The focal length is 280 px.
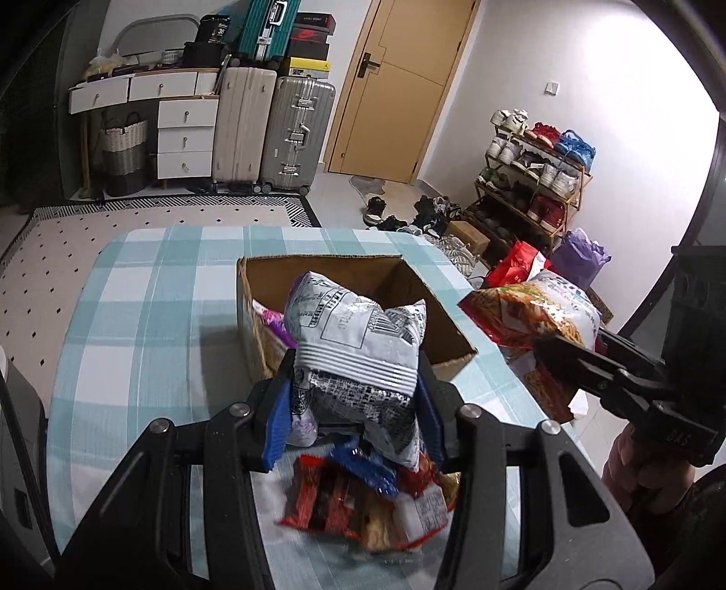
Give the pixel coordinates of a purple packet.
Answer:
[272, 320]

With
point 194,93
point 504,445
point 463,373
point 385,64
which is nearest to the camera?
point 504,445

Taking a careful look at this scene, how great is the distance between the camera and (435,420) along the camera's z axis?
8.0cm

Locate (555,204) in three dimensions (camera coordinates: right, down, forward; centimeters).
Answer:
(112.4, -45.4, 122.1)

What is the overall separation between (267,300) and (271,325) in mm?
65

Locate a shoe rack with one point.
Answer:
(531, 182)

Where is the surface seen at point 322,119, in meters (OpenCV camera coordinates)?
(-0.186, -0.967, 1.418)

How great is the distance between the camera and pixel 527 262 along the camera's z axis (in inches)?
37.41

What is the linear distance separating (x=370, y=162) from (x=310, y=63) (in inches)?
45.38

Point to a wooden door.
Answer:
[404,86]

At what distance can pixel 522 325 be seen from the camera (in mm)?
120

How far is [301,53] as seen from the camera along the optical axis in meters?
1.20

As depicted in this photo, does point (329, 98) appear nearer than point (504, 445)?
No

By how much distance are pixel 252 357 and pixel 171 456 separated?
0.569 ft

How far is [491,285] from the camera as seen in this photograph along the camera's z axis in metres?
1.01

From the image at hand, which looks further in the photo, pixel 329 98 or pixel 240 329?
pixel 329 98

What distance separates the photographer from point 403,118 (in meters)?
2.10

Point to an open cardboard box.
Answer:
[318,268]

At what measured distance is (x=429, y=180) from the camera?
99.05 inches

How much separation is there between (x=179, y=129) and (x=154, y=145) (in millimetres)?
225

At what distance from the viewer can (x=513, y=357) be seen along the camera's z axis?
0.12 metres
